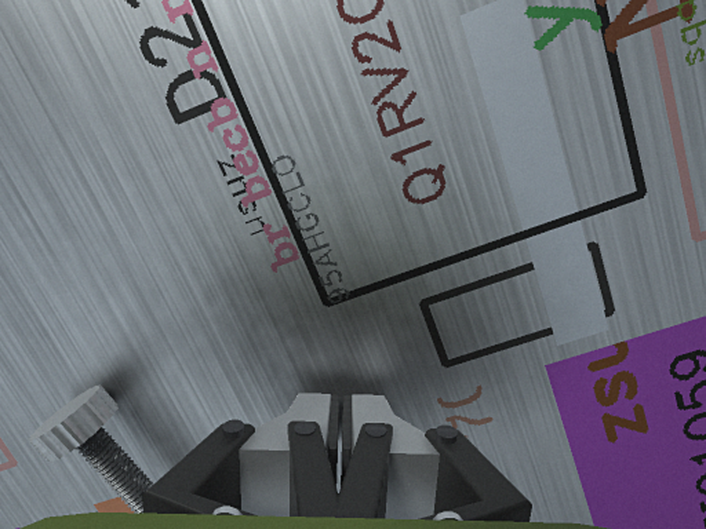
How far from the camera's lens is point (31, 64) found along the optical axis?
0.110 meters

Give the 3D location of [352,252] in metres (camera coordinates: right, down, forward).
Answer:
(0.000, -0.003, 0.121)

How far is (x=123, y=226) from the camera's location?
0.396 ft

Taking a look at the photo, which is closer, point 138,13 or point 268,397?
point 138,13

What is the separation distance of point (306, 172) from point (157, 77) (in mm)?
38

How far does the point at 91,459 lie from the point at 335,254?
79 millimetres

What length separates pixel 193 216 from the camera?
11.9 centimetres

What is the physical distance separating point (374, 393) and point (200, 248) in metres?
0.057

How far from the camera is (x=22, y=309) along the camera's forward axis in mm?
128

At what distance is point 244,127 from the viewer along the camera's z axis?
113 millimetres

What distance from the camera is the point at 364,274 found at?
12.2cm

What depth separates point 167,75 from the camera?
0.360 feet

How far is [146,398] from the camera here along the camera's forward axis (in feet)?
0.443

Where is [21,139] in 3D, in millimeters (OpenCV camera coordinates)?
(-75, -28, 115)

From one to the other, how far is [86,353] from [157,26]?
0.269ft

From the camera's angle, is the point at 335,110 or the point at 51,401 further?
the point at 51,401
